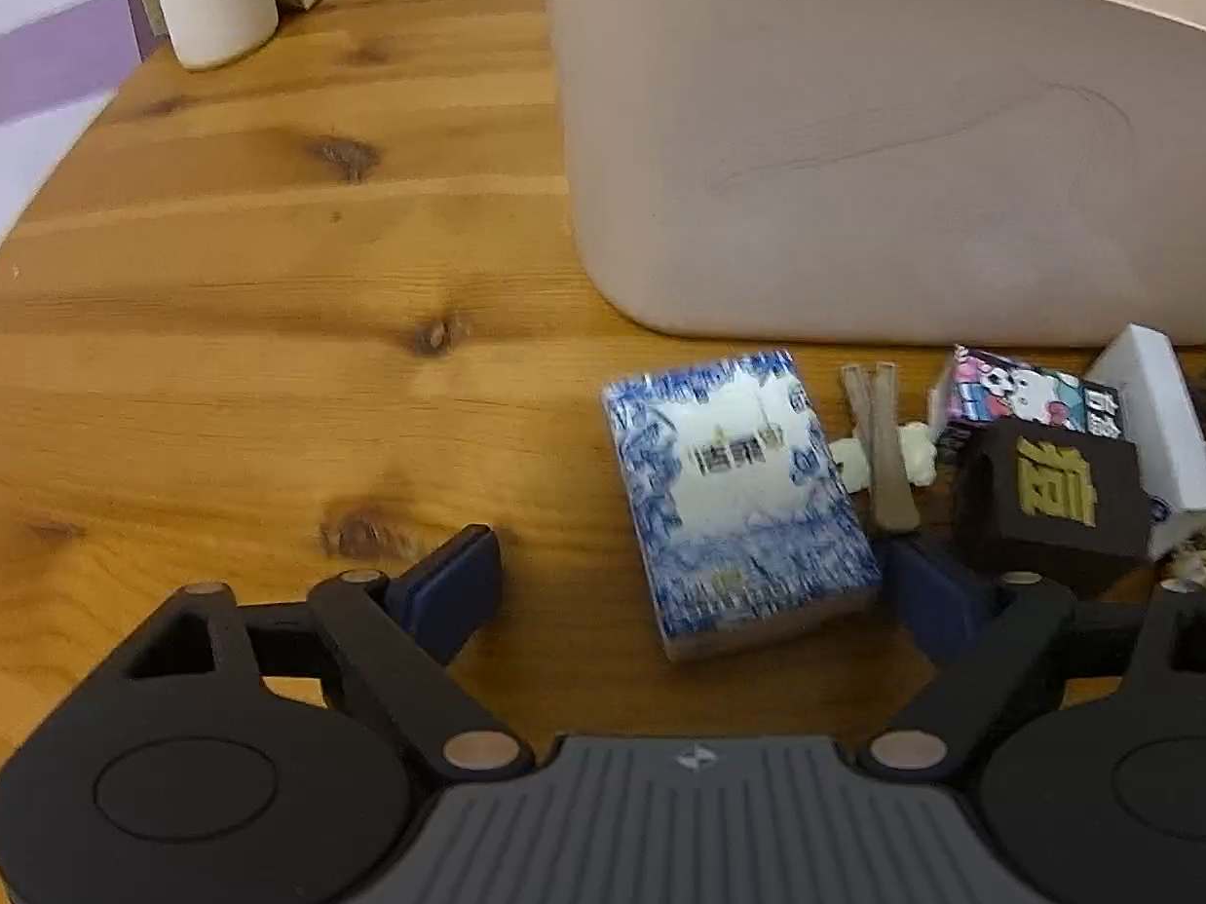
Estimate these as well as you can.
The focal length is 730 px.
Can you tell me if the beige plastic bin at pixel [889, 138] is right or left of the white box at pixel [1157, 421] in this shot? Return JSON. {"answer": "left"}
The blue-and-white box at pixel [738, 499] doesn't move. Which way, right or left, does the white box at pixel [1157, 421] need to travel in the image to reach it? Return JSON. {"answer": "left"}
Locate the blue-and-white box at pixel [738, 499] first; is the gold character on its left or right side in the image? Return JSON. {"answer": "right"}
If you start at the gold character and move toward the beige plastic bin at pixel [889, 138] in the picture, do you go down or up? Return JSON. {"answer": "up"}
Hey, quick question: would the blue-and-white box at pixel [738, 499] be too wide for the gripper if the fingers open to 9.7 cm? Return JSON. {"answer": false}
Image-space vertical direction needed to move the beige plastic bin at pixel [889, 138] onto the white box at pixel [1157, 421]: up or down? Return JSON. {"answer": "down"}
